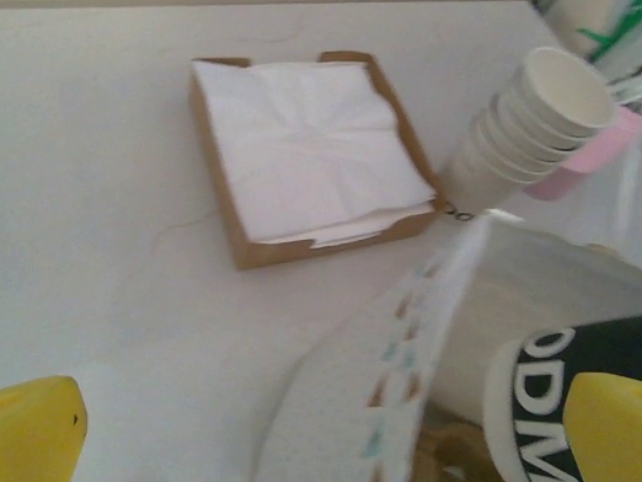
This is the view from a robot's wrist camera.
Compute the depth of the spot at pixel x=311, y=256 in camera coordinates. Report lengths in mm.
About 459 millimeters

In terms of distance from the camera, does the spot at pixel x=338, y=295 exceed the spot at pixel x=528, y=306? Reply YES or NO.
YES

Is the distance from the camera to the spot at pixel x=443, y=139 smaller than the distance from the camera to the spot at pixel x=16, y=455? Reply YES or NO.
NO

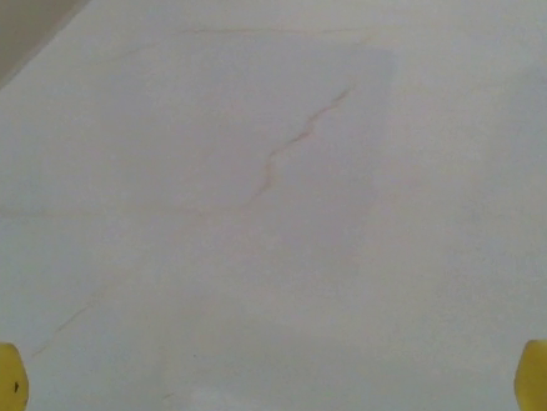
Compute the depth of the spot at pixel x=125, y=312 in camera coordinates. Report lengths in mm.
About 199 millimeters

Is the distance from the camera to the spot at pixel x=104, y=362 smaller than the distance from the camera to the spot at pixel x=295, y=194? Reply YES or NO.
YES

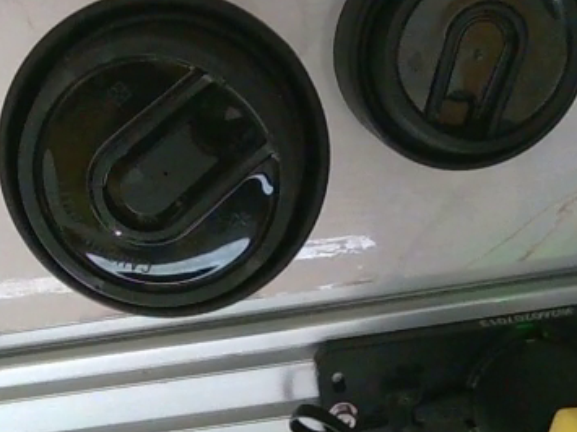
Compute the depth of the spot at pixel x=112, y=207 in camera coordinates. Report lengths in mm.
About 157 millimeters

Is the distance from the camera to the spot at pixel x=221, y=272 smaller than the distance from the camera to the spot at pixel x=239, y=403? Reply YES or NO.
YES

